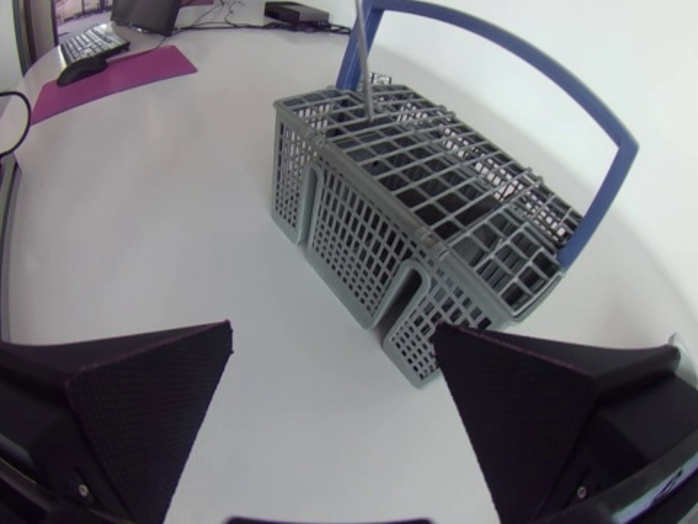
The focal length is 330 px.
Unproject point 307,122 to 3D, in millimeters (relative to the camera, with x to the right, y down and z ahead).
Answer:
(-28, -95, 211)

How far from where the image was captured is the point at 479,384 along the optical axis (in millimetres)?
84

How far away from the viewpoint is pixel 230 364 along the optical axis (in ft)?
0.706

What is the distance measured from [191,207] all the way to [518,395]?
31.3 cm

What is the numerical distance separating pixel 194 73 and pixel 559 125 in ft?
2.429

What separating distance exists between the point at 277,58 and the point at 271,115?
27.9 centimetres

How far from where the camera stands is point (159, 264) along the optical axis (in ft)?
0.822

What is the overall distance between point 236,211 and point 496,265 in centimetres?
24.1

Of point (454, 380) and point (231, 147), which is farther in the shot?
point (231, 147)

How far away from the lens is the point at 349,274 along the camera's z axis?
0.242m

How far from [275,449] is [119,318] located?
154 mm

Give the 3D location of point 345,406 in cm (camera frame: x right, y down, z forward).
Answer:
(-0.2, 10.1, 21.5)

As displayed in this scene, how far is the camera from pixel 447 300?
17.7 centimetres

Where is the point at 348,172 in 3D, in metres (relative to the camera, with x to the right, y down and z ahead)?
(0.000, -0.053, 0.192)

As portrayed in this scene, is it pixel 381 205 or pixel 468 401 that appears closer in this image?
pixel 468 401

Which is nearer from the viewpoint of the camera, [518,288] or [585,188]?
[518,288]

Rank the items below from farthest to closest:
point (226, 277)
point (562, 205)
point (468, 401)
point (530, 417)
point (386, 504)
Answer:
1. point (226, 277)
2. point (562, 205)
3. point (386, 504)
4. point (468, 401)
5. point (530, 417)

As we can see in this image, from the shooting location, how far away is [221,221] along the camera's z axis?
0.293 m

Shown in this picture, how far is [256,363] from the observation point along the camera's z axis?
0.221 m

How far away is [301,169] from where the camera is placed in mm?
230

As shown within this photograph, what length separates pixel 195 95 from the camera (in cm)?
44.1

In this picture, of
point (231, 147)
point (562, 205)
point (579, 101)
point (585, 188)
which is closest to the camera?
point (579, 101)

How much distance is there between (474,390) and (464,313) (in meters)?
0.085
